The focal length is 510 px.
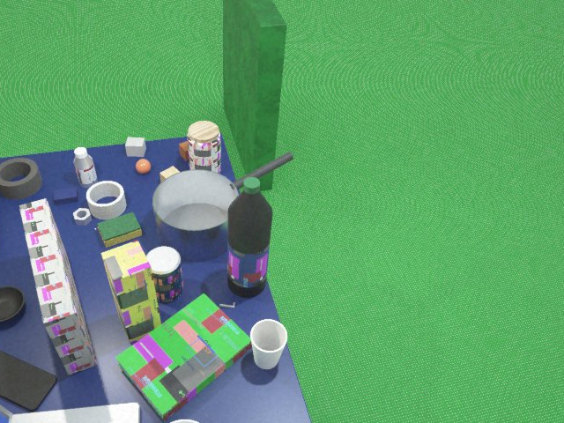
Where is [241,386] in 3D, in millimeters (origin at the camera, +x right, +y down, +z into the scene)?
(-80, 341, 988)

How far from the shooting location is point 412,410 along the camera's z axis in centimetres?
190.6

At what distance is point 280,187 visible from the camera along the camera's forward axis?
2.672 m

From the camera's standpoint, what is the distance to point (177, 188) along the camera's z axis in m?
1.252

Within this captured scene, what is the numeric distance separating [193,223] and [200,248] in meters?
0.131

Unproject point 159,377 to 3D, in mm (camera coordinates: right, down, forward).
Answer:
(-233, 315, 953)

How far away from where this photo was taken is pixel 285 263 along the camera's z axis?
232.8 cm

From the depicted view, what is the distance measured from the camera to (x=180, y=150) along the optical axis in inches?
56.39

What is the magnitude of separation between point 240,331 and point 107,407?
11.31 inches

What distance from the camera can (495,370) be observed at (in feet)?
6.722

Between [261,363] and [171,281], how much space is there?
9.83 inches

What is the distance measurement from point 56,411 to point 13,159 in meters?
0.707

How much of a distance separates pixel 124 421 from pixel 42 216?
428mm

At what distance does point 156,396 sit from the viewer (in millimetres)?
928

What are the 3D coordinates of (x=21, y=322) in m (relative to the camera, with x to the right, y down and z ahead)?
(-0.547, 0.232, 1.040)

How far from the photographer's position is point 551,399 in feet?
6.515

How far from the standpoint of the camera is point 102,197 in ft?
4.280
